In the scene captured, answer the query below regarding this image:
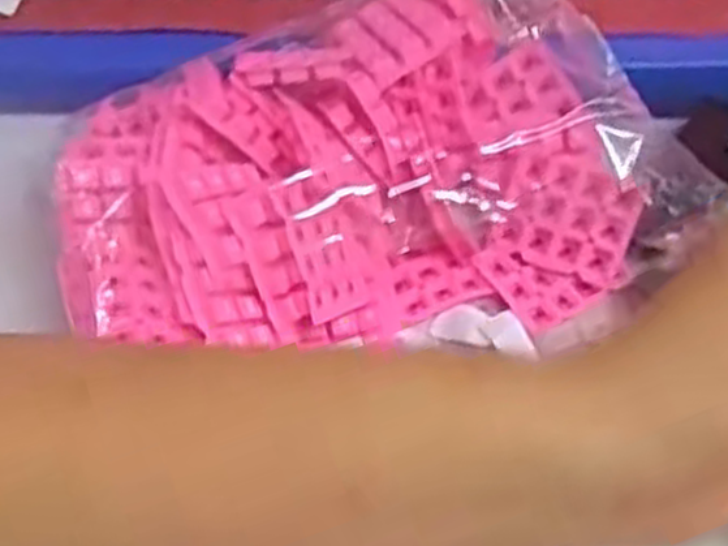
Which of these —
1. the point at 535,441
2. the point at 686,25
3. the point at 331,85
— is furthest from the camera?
the point at 686,25

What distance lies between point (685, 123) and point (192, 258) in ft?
0.900

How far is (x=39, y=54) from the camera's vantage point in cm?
52.5

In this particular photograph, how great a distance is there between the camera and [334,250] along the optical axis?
453 millimetres

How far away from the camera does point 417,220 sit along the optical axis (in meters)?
0.485

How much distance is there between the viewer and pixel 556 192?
48.3cm

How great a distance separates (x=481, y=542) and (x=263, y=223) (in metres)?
0.198

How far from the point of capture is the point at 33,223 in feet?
1.700

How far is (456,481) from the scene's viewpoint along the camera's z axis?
10.20 inches

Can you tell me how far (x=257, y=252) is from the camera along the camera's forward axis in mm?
420

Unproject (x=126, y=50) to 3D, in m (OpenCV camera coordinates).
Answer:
(-0.123, -0.115, 0.536)

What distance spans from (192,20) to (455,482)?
14.09 inches

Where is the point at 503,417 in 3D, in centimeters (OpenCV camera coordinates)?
(3.4, 3.6, 25.5)

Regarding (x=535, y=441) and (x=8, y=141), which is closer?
(x=535, y=441)

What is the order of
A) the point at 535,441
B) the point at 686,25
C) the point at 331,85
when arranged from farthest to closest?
the point at 686,25 → the point at 331,85 → the point at 535,441

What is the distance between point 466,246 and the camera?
0.486 meters

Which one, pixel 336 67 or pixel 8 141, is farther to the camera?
pixel 8 141

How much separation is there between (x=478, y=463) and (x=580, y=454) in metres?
0.025

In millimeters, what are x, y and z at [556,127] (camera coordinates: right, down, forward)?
(87, -66, 485)

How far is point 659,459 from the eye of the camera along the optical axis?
253mm

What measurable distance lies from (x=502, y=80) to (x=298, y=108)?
0.102 metres

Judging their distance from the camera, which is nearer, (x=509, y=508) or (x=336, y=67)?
(x=509, y=508)

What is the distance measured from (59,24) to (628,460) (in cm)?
40.2
